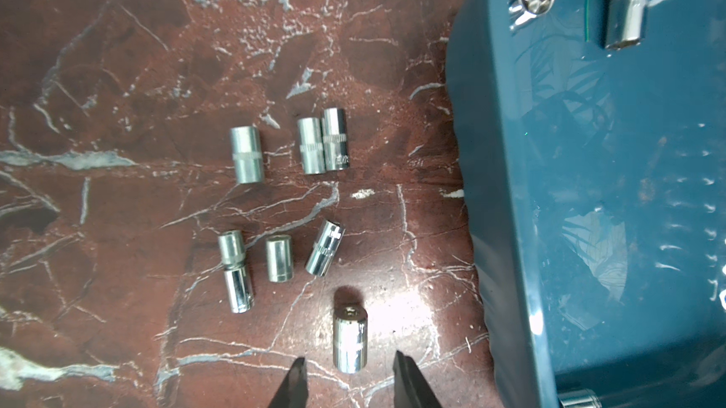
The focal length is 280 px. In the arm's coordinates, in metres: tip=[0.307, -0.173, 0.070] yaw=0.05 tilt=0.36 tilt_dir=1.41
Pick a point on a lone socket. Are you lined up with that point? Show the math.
Lone socket: at (349, 333)
Spot straight below the gripper: (344, 300)
Error right in the picture ≈ 0.001 m
Error up in the picture ≈ -0.010 m
Picture right, in the arm's axes = (cos(yaw), sin(yaw)) = (cos(0.05), sin(0.05)) = (0.999, 0.050)
Picture up, in the arm's axes = (-sin(yaw), cos(yaw)) = (-0.050, 0.999)
Move = error right × picture right + error up × picture up = 0.001 × (0.999, 0.050) + (-0.010) × (-0.050, 0.999) = (0.001, -0.010) m
New position = tip + move = (0.307, -0.173) + (0.001, -0.010) = (0.308, -0.183) m
Distance to move = √(0.001² + (-0.010)²) = 0.010 m
Lined up (within 0.02 m)? 0.010 < 0.02, so yes
